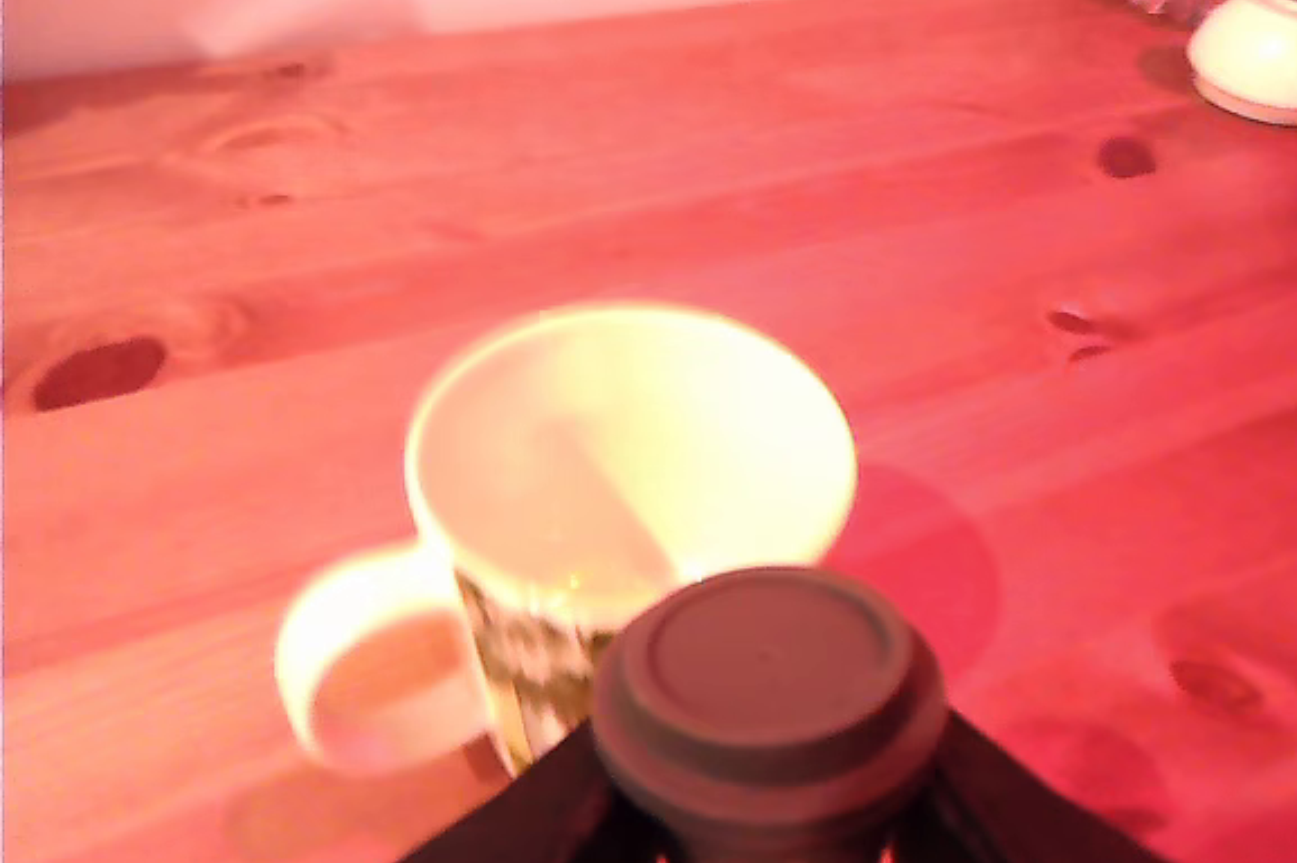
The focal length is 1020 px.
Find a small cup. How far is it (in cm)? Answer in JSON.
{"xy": [617, 452], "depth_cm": 23.3}
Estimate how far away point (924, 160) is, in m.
0.440
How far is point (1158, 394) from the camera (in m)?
0.335
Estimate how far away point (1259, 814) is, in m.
0.230
